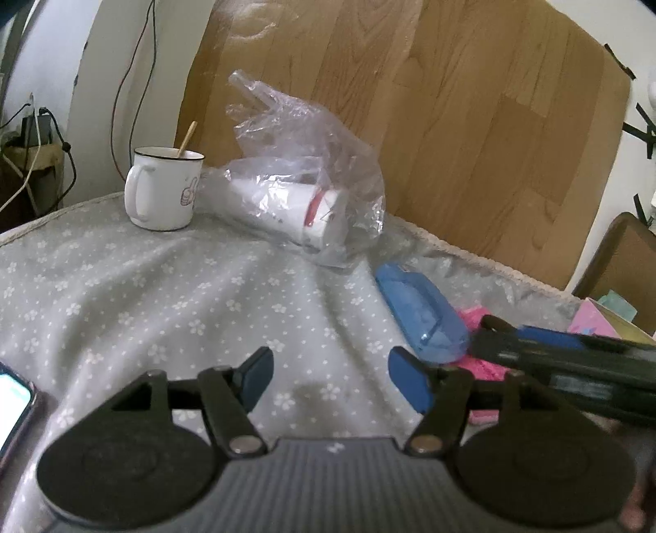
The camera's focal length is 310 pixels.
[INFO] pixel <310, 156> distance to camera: 36.0 centimetres
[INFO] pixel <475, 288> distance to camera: 42.8 centimetres
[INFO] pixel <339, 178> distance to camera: 37.1 centimetres
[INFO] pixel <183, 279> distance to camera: 22.8 centimetres
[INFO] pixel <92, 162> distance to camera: 39.2 centimetres
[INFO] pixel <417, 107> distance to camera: 37.1 centimetres
